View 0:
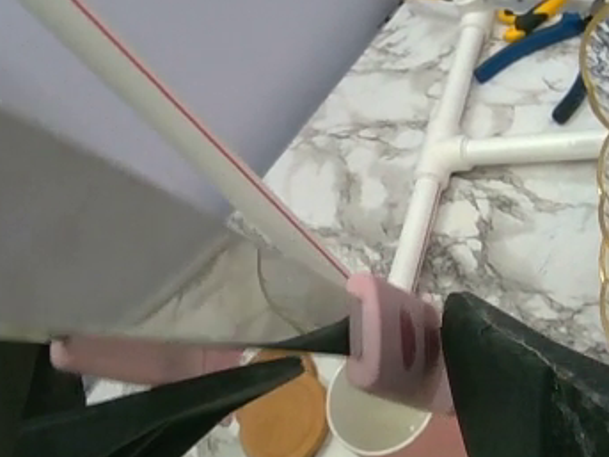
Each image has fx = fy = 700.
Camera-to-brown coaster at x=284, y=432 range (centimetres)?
approx. 60.2 centimeters
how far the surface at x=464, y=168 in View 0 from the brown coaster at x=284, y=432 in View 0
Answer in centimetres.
approx. 29.2 centimeters
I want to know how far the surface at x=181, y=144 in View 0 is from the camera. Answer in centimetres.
approx. 40.4 centimeters
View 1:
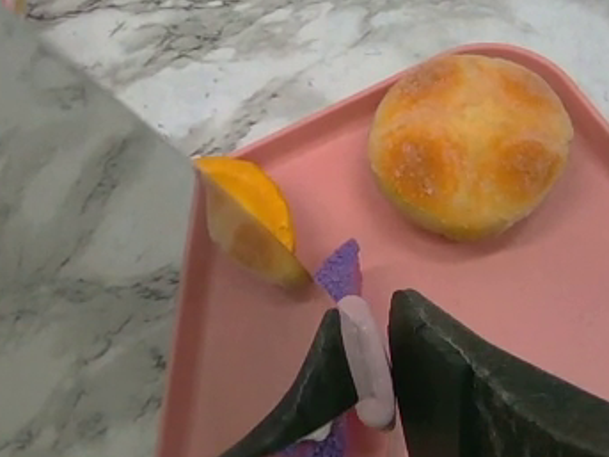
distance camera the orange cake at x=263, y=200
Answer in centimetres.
approx. 23.5 centimeters
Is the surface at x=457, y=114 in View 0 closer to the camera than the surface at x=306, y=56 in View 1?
no
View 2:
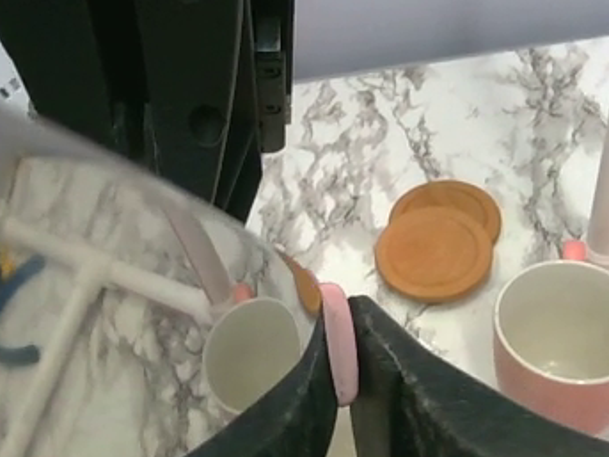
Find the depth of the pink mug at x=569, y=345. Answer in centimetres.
approx. 46.3 centimeters
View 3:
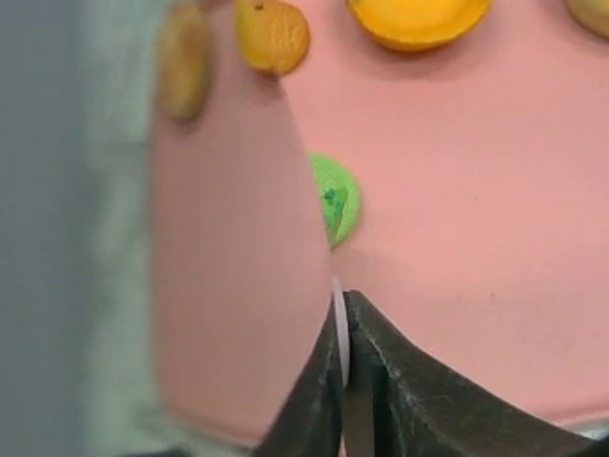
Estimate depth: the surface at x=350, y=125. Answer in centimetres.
approx. 30.0 centimeters
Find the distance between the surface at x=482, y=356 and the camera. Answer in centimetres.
approx. 25.9 centimeters
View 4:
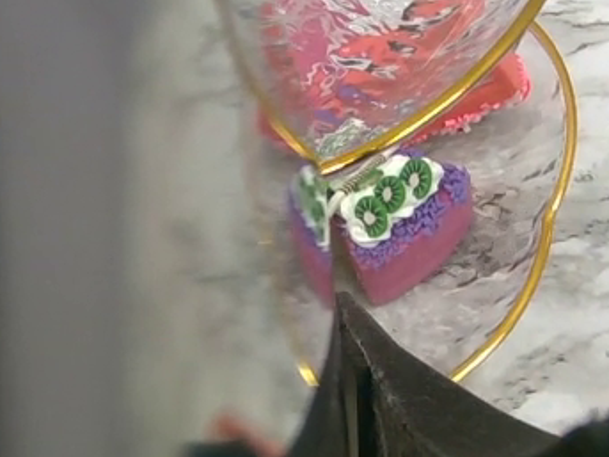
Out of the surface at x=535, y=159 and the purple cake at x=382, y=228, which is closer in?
the purple cake at x=382, y=228
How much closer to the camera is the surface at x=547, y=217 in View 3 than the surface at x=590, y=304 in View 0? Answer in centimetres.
25.6 centimeters
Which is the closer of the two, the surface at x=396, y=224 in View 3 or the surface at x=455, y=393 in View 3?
the surface at x=455, y=393 in View 3
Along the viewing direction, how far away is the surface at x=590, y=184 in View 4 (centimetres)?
approx. 26.2 centimeters
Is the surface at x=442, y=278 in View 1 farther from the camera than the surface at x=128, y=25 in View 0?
no
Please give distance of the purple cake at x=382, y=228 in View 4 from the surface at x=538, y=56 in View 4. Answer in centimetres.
approx. 16.6 centimeters
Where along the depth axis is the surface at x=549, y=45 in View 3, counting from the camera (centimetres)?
approx. 31.4 centimeters
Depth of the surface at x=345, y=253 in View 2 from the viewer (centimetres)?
approx. 58.8 centimeters
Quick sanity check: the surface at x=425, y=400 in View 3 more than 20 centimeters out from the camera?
no
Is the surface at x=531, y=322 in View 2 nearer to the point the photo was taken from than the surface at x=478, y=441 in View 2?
no
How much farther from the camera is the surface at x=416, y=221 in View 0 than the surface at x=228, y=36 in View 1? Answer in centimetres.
33.9 centimeters
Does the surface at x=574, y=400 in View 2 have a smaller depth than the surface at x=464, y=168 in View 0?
yes
